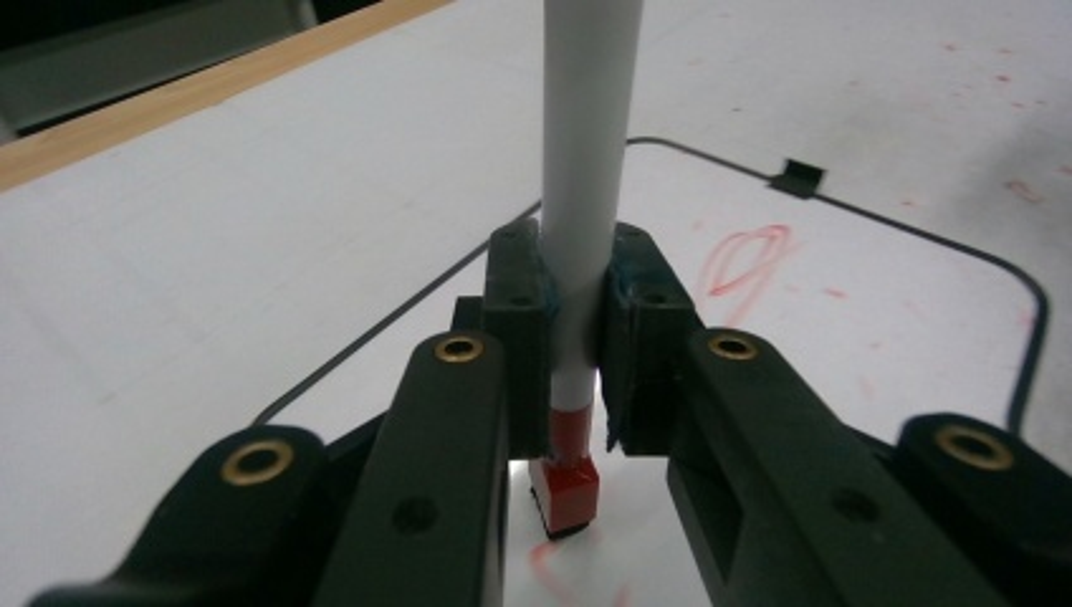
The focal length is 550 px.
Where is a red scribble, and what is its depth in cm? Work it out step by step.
Location: (719, 284)
Opposite edges: (717, 249), (767, 282)
Size in pixels = sqrt((767 - 717)^2 + (282 - 249)^2) = 60 px
Real size ≈ 2.0 cm
Distance = focal length * real size / size in pixels = 550 * 2.0 / 60 = 18.3 cm
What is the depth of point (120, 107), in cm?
33.5
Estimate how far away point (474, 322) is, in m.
0.09
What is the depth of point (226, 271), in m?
0.20
